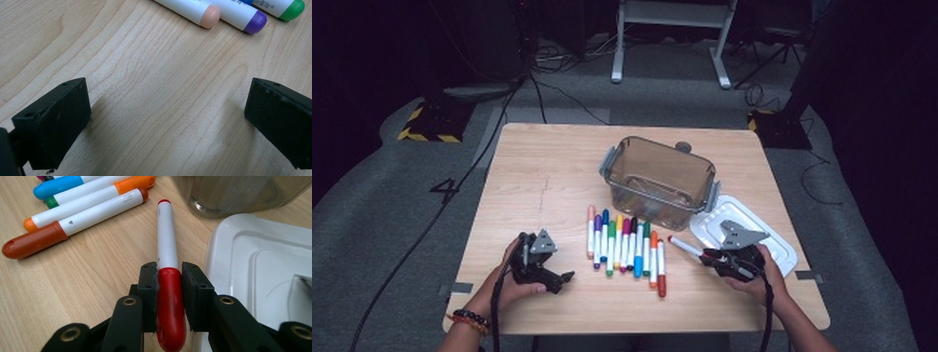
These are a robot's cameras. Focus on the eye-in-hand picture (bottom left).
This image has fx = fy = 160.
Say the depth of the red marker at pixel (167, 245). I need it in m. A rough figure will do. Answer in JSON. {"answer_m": 0.11}
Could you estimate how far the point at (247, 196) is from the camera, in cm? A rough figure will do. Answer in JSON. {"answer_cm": 14}
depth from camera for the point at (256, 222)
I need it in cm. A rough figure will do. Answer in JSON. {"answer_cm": 15}
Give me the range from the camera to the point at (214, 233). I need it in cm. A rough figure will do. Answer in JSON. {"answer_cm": 15}
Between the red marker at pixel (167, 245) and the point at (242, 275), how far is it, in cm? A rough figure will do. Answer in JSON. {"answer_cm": 7}
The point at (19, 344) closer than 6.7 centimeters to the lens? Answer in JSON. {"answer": false}
